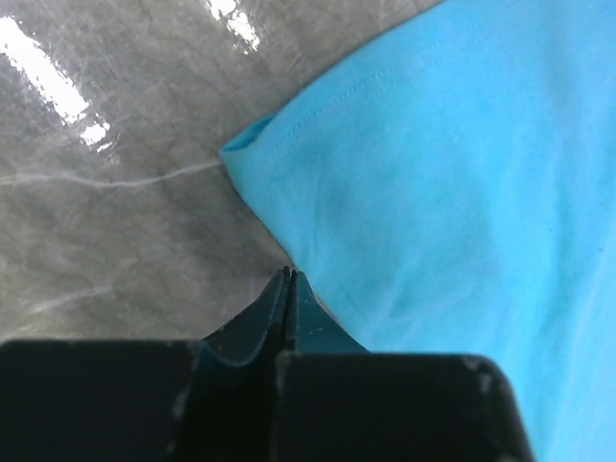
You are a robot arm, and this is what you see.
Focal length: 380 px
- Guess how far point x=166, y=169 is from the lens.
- Estimated at 12.5 cm.
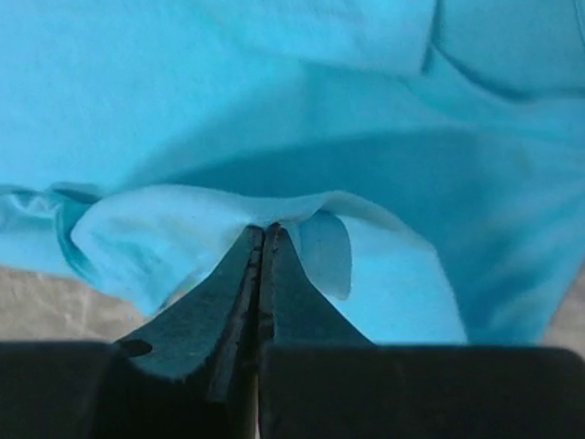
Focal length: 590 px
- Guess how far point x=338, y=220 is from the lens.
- Estimated at 19.5 cm.
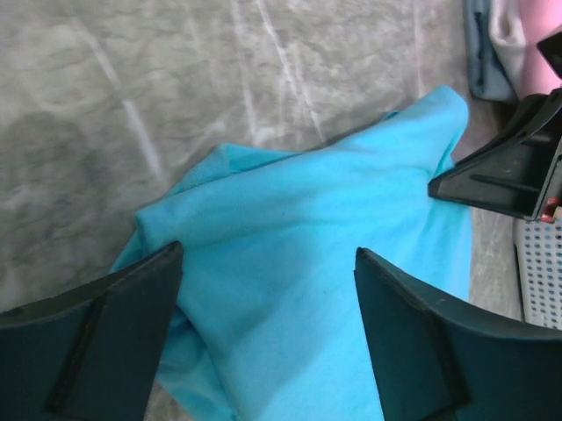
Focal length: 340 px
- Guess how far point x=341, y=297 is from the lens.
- Estimated at 21.3 cm.
